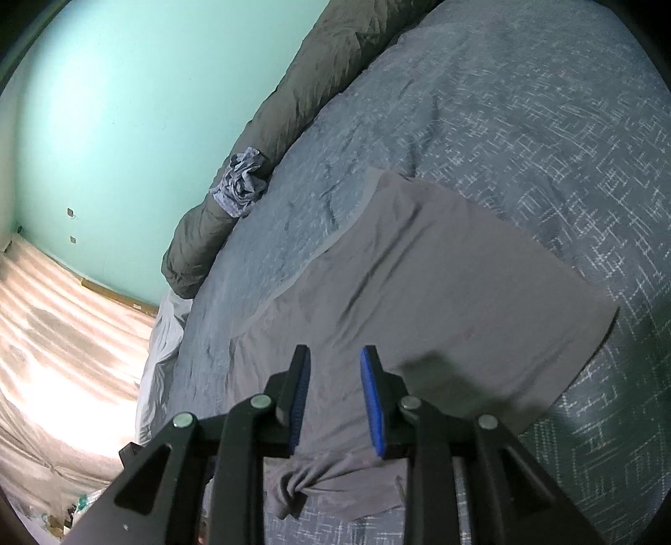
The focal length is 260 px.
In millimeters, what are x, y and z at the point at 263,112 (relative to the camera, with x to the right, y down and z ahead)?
(-244, -604, 722)

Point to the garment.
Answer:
(419, 293)

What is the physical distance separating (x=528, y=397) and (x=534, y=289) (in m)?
0.05

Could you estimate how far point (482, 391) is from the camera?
0.11 meters

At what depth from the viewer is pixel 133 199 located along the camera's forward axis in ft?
3.63

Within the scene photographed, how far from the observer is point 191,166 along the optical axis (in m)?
1.04

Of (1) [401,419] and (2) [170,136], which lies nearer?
(1) [401,419]

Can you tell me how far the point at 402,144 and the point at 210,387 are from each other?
523mm

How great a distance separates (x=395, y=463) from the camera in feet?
0.40

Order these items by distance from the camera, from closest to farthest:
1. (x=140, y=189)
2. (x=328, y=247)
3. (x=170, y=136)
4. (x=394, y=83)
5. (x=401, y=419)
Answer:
(x=401, y=419) → (x=328, y=247) → (x=394, y=83) → (x=170, y=136) → (x=140, y=189)

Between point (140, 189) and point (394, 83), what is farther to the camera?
point (140, 189)

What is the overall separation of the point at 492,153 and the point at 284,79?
859 millimetres

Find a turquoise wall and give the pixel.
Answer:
(125, 105)

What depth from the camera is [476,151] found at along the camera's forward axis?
16.4 centimetres

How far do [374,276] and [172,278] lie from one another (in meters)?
1.25

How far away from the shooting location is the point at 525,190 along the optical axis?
12.2cm

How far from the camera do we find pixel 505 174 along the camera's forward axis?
0.452ft

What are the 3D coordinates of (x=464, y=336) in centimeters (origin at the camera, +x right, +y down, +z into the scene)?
(7.1, 2.7, 12.6)

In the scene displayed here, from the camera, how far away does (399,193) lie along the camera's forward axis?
0.21 metres
